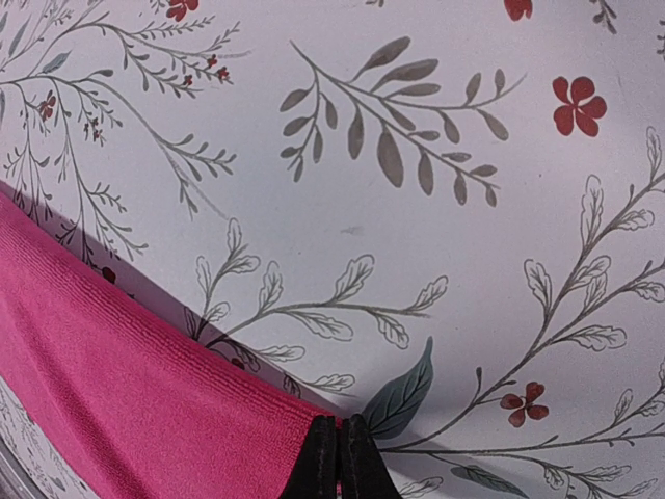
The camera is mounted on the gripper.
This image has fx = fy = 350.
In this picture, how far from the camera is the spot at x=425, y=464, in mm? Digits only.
89
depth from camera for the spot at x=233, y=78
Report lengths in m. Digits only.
0.093
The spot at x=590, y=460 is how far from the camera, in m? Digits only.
0.075
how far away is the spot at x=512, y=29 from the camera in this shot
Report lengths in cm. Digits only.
7.1
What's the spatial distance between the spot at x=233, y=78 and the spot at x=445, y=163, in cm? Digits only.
6.5
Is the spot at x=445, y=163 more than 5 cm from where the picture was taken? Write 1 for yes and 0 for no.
1
